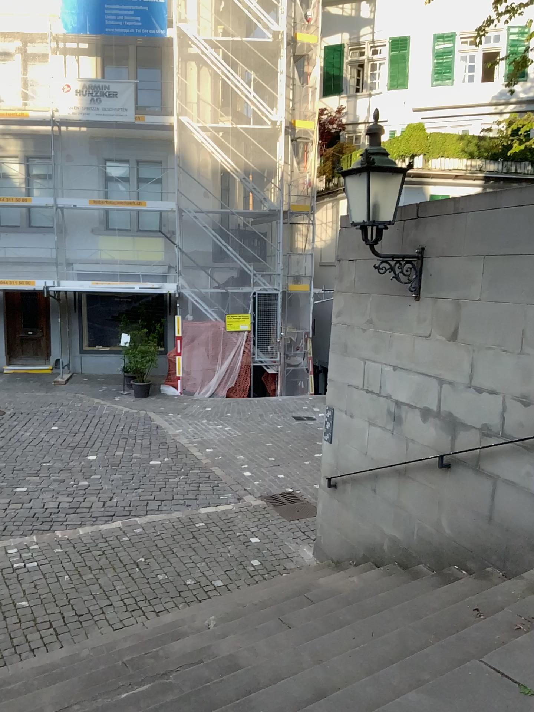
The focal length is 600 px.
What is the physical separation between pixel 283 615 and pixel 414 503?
55.7 inches

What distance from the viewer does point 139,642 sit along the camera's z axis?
4.00 metres

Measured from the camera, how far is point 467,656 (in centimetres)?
239

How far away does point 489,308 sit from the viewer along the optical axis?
3930mm

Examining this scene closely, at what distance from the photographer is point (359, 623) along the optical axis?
325 cm

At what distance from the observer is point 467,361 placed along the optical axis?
4137mm

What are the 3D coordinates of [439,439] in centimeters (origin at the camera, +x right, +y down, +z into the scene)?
(128, 67, 440)

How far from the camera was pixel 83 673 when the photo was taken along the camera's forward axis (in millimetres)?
3568

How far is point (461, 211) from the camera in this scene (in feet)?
13.6

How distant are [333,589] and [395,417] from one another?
1.49 m

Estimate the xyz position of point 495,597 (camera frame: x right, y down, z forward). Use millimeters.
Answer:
(1256, 1369, 3262)

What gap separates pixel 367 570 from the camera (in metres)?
4.66

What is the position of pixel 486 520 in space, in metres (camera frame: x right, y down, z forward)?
(1.47, 1.14, 3.96)

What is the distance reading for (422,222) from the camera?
15.0 ft

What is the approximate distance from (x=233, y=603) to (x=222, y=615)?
29 centimetres
